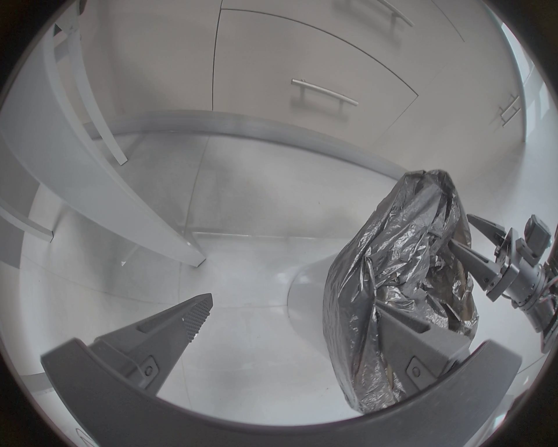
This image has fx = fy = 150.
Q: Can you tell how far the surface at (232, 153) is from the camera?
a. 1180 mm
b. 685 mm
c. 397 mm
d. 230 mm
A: c
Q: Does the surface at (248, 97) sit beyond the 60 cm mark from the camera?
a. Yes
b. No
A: b
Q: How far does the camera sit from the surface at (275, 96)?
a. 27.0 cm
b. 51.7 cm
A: a
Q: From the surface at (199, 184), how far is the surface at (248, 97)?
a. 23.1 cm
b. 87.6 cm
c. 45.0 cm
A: a
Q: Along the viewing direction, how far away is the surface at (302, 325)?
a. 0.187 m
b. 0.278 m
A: b
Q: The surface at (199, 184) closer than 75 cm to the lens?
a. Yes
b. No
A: a
